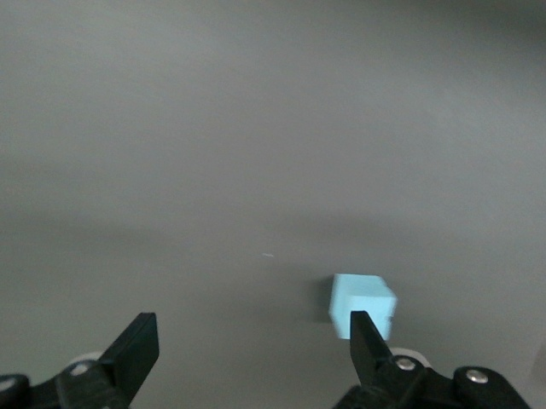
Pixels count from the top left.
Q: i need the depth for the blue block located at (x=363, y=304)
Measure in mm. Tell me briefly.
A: I'd estimate 398 millimeters.
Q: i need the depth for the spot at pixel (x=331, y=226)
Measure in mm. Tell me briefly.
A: I'd estimate 438 millimeters.
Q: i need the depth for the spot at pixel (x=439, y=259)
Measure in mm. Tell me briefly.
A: I'd estimate 459 millimeters.
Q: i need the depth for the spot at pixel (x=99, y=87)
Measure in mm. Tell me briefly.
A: I'd estimate 381 millimeters.
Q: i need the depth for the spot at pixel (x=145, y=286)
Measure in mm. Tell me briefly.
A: I'd estimate 447 millimeters.
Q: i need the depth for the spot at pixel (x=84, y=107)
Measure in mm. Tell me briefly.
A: I'd estimate 386 millimeters.
